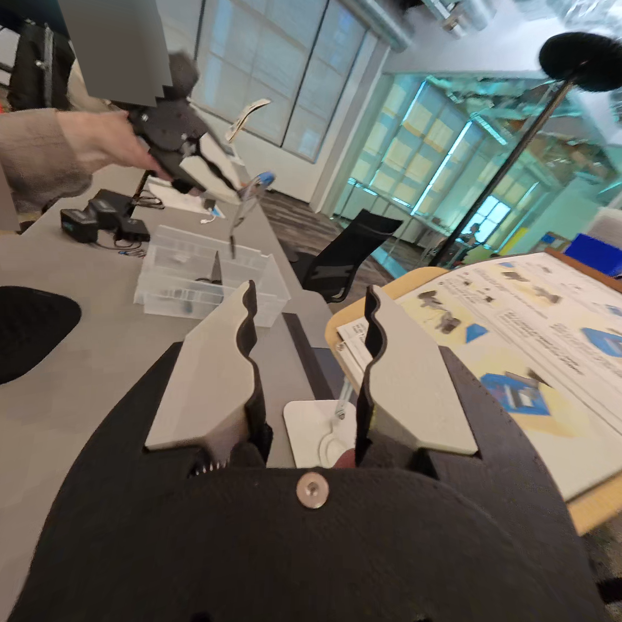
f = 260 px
How much more distant from the viewpoint is point column 210, row 90 than point column 499, row 338? Answer in centimeters. Roughly is fine. Say it as you would aloud. three hundred sixty-one centimetres
How much more distant from the viewpoint is point column 317, row 149 than point column 296, row 28? Answer in centimeters. Roughly is fine. Say it as you would aloud. one hundred eleven centimetres
How much more distant from the viewpoint is point column 79, row 251 than point column 145, row 427? Answer in centimeters. Roughly is fine. Say it as you would aloud. fifty-one centimetres
Could you check if point column 494, row 289 is closer to the camera than 30 centimetres? True or false? false
Point column 494, row 289 is how far from point column 317, row 149? Answer in centimeters. Roughly is fine. Say it as you would aloud. five hundred forty-eight centimetres
What's the 3D distance point column 296, row 28 to point column 210, row 90? Answer in centimeters. Roughly is fine. Say it as you would aloud. one hundred fifty-five centimetres
